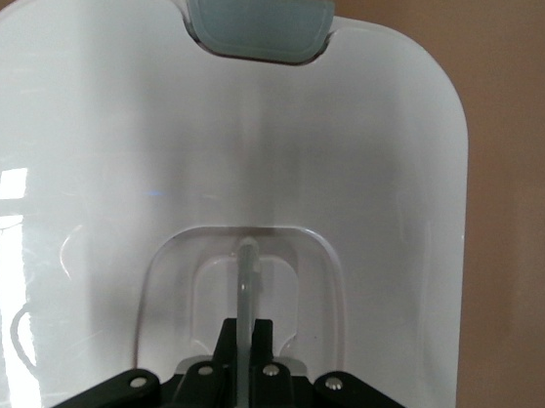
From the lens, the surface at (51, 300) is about 7 in away.
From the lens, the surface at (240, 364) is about 6 in away.
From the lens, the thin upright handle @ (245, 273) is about 7 in away.
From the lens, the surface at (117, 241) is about 7 in away.
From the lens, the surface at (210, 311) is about 8 in away.
